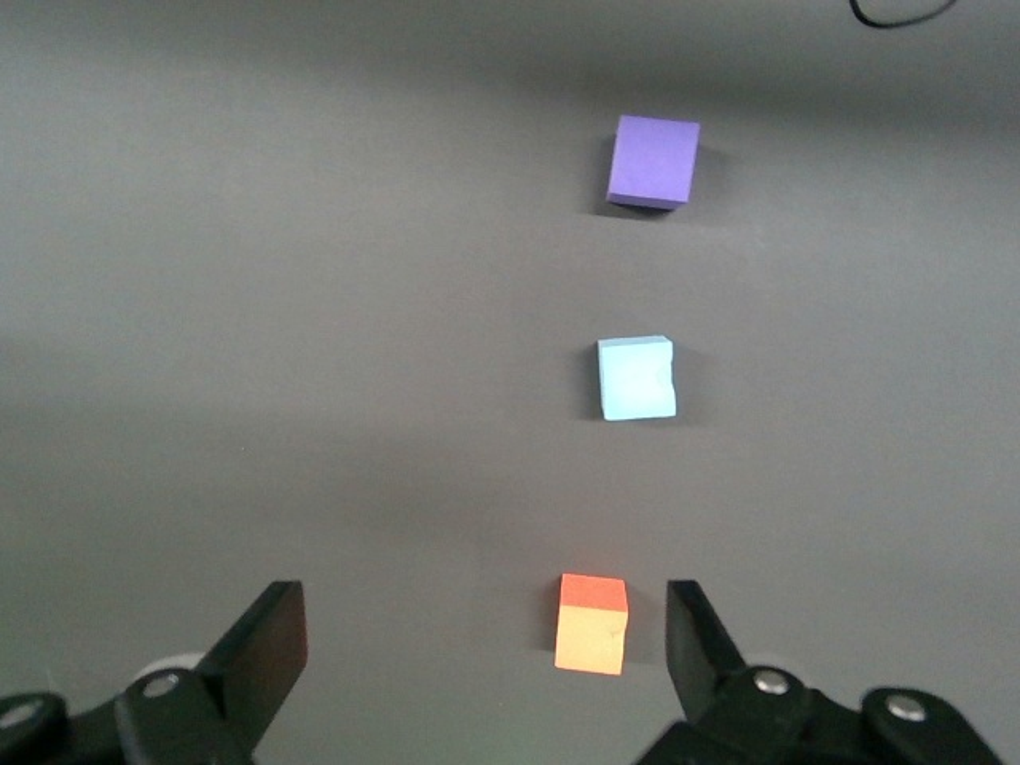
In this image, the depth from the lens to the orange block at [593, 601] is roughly 560 mm.
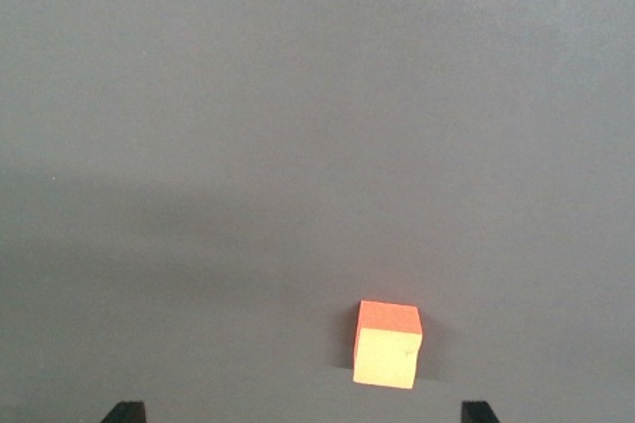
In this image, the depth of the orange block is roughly 519 mm.
